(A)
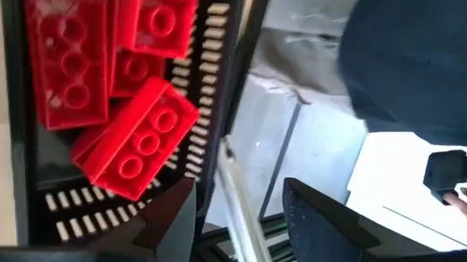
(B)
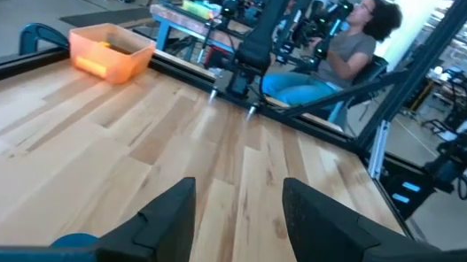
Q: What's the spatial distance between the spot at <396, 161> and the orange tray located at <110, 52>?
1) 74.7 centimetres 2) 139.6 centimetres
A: 1
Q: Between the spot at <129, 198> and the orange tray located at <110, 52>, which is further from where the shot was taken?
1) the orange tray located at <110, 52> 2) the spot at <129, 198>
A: 1
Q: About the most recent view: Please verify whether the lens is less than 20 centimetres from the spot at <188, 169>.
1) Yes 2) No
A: 2
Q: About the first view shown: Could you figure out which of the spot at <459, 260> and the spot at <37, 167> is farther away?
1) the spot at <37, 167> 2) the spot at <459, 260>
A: 1
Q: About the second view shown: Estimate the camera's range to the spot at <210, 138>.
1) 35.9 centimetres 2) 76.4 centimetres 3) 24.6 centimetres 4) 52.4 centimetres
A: 4
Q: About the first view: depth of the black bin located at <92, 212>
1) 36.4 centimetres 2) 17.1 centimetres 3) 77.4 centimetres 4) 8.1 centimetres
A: 2
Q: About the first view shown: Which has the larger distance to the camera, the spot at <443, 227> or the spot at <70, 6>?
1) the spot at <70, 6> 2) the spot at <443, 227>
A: 2
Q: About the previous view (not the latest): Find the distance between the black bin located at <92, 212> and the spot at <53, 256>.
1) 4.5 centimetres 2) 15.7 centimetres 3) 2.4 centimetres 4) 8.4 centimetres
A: 2
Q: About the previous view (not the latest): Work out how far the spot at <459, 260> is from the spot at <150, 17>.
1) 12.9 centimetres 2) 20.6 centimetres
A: 1
